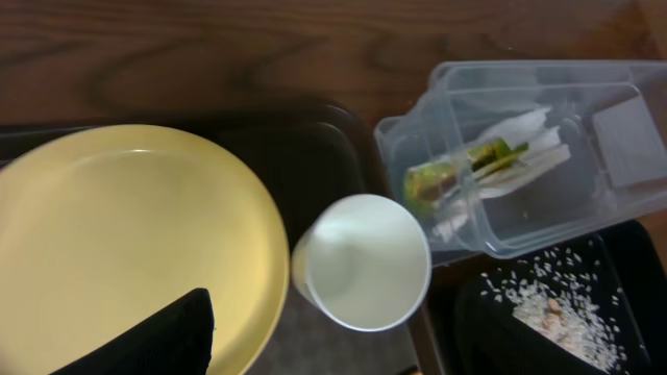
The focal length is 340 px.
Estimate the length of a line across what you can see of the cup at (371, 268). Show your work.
True size: about 7.6 cm
Opposite edges: (316, 219), (416, 307)
Size in the image = sqrt((416 - 316)^2 + (307 - 219)^2) = 133 px
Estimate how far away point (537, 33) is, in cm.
44.2
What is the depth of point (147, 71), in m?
0.26
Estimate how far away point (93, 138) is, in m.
0.22
